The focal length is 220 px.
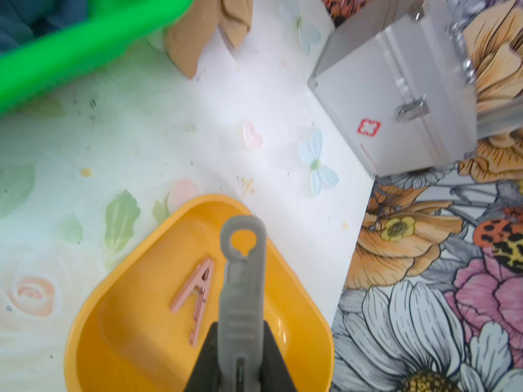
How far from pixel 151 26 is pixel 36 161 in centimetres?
13.0

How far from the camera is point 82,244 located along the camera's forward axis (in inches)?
6.48

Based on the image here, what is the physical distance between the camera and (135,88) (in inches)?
8.17

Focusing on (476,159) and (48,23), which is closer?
(48,23)

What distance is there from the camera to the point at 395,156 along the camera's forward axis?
0.461 metres

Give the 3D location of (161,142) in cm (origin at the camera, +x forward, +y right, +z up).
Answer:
(21.9, -10.5, 5.2)

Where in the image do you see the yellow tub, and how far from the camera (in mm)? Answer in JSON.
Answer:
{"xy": [120, 326], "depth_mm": 171}

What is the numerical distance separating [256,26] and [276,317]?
382mm

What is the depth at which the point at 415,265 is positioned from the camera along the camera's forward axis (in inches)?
16.23

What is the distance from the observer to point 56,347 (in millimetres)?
146

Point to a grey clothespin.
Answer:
(242, 271)

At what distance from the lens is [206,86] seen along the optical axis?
26.4 centimetres

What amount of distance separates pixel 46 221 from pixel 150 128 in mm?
116

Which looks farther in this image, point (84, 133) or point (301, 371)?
point (301, 371)

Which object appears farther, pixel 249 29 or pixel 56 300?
pixel 249 29

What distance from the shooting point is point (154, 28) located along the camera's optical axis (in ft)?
0.439

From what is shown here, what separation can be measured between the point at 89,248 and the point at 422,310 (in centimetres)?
45.0

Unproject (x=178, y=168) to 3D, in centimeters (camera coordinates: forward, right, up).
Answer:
(22.8, -9.0, 2.8)

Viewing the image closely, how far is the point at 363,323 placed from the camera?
39.1 cm
